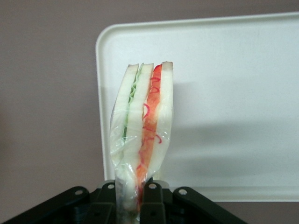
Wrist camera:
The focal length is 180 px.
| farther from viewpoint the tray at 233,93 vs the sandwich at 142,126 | The tray. |
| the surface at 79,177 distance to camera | 29.7 centimeters. |
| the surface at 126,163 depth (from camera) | 12.3 centimeters. |
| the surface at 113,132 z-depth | 13.0 centimeters. |
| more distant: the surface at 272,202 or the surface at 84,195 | The surface at 272,202. |
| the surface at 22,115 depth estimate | 29.3 centimeters. |
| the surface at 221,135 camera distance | 27.1 centimeters. |
